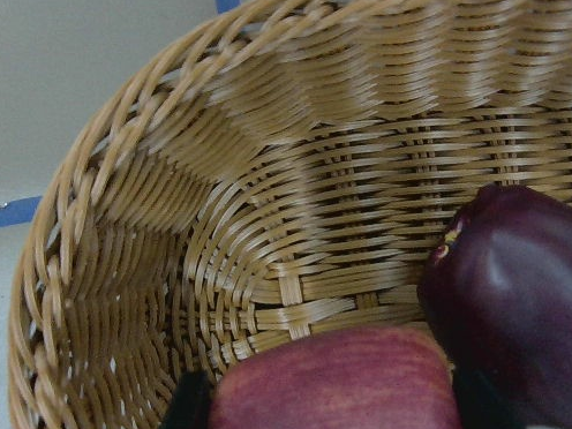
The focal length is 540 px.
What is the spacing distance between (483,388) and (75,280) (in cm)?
12.2

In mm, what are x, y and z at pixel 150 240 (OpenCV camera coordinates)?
(-50, 10, 200)

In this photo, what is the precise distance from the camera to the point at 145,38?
0.217m

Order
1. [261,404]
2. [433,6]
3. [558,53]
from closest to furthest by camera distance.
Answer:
1. [261,404]
2. [433,6]
3. [558,53]

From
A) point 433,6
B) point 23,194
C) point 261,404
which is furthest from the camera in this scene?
point 23,194

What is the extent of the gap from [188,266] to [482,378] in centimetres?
12.3

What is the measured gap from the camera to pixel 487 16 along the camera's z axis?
17.8cm

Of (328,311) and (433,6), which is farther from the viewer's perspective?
(328,311)

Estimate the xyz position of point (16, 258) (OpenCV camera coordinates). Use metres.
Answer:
(-0.112, 0.018, 0.224)

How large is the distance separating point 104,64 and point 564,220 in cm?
18.2

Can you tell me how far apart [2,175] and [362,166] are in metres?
0.149

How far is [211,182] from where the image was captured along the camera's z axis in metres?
0.215

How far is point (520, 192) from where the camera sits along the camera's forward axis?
18.7 centimetres

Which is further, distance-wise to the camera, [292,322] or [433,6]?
[292,322]

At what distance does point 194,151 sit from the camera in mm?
191

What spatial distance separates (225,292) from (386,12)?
12.6 centimetres

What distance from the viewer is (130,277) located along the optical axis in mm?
196

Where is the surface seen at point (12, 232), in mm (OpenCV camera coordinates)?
(-113, 7, 223)

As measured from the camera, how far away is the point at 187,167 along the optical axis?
0.194 meters

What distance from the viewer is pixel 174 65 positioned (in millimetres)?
162

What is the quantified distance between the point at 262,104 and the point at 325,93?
2.6 centimetres

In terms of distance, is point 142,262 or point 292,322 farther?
point 292,322

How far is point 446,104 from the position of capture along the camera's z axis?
223 millimetres
